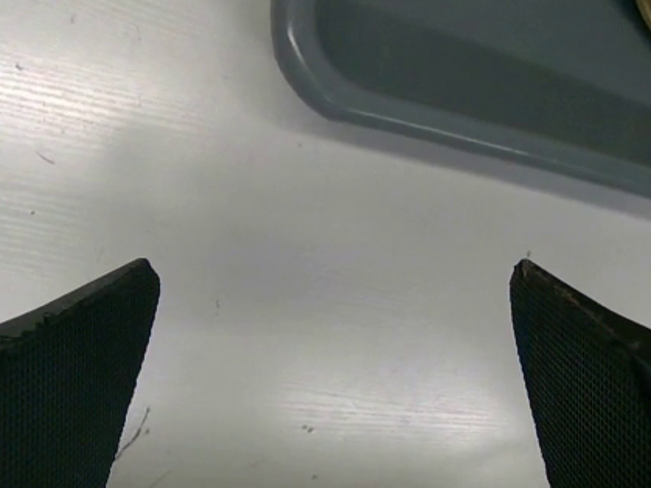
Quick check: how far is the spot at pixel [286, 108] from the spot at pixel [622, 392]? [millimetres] 364 millimeters
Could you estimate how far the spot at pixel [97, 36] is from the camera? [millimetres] 380 millimeters
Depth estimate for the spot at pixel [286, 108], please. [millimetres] 424 millimeters
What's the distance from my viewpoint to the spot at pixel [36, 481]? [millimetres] 97 millimeters
